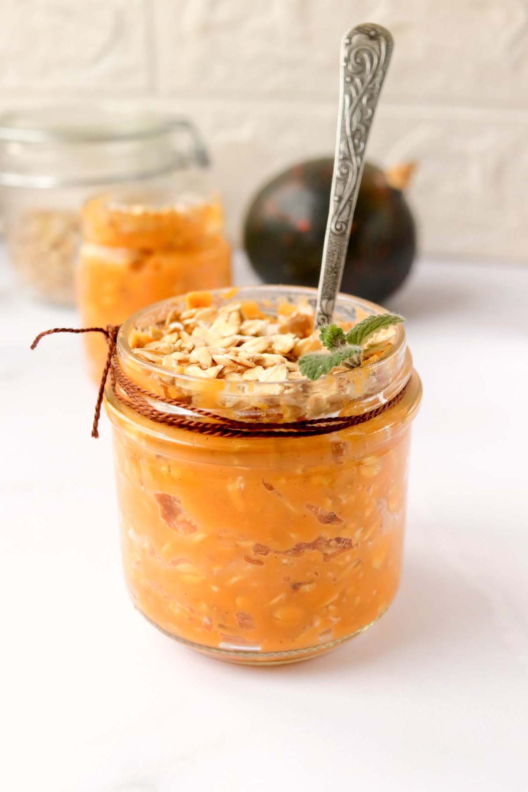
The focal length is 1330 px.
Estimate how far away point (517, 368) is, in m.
0.61
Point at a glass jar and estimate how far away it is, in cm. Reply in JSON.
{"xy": [264, 499], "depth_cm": 36.6}
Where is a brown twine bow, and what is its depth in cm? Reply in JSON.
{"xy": [218, 419], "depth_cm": 36.3}
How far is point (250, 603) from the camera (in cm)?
37.8
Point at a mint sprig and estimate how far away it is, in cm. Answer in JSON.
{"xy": [343, 345], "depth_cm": 38.3}
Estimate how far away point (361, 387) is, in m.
0.37
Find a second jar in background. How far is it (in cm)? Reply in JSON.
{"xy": [148, 252], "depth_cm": 58.0}
